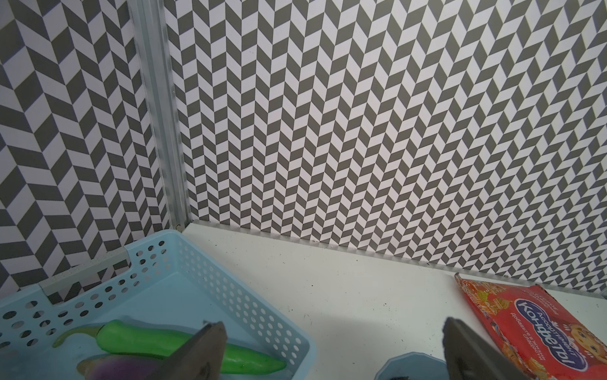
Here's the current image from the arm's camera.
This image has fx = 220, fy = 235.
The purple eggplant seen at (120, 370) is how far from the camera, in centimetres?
Somewhere near 24.8 centimetres.

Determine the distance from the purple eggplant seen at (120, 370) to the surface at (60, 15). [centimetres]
They're about 37.3 centimetres apart.

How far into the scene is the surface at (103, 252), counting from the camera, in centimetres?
About 37.0 centimetres from the camera.

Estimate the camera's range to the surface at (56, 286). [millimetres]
I'd say 266 millimetres.

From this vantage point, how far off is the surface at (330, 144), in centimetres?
Depth: 43.5 centimetres.

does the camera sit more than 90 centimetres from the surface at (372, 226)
no

